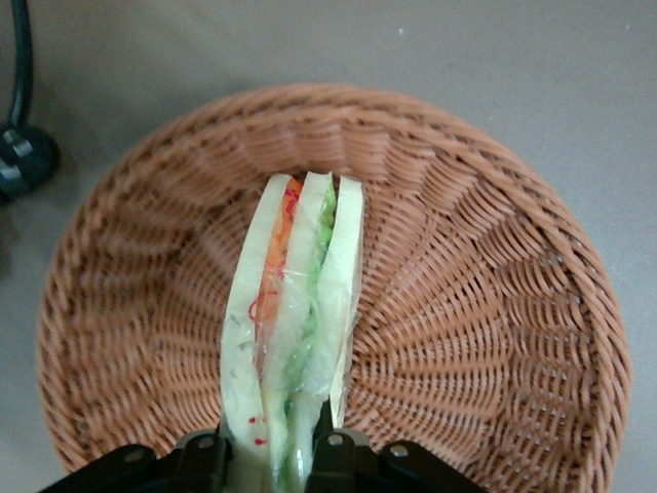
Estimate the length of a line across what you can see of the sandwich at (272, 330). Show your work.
True size: about 4.4 cm
Edges: (224, 324), (349, 341)
Size in pixels = sqrt((349 - 224)^2 + (341 - 324)^2) = 126 px
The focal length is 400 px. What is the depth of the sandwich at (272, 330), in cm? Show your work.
Distance = focal length * true size / size in pixels = 400 * 4.4 / 126 = 14.0 cm
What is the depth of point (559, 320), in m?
0.191
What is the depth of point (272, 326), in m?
0.131
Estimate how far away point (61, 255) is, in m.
0.194
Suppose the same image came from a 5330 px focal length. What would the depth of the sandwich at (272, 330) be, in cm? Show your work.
Distance = focal length * true size / size in pixels = 5330 * 4.4 / 126 = 186.1 cm
